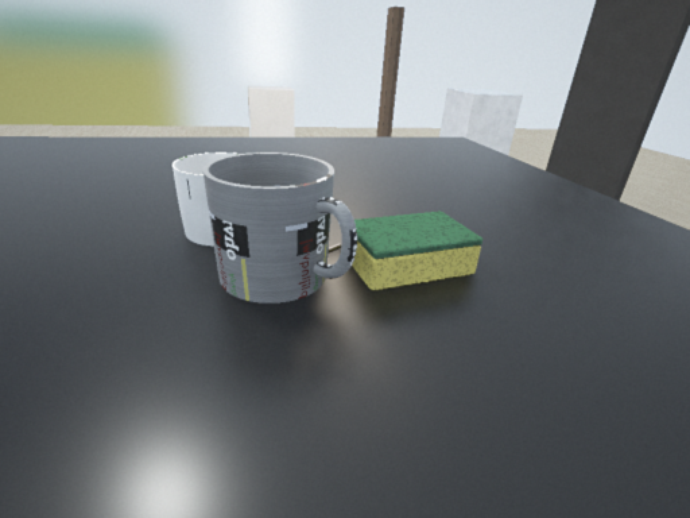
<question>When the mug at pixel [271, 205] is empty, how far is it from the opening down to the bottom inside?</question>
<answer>About 0.08 m</answer>
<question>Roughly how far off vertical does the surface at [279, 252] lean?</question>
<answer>About 2 degrees</answer>
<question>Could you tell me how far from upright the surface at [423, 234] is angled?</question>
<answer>About 90 degrees</answer>
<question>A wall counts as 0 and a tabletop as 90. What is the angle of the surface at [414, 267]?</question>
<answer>About 0 degrees</answer>
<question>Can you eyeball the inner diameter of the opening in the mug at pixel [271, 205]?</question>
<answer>About 0.08 m</answer>
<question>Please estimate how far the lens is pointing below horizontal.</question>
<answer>About 28 degrees</answer>
